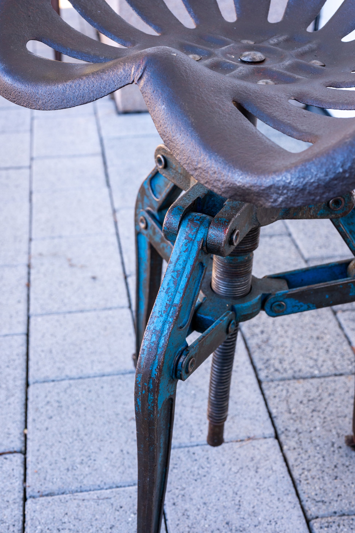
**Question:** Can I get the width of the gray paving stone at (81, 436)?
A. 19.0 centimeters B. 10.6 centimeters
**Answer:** A

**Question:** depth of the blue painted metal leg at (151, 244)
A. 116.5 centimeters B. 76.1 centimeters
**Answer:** A

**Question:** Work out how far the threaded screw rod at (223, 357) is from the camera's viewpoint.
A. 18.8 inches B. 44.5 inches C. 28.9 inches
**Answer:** B

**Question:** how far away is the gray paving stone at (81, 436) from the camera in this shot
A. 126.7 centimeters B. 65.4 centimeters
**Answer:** A

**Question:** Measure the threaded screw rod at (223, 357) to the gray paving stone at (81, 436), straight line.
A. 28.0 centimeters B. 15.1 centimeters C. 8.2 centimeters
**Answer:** A

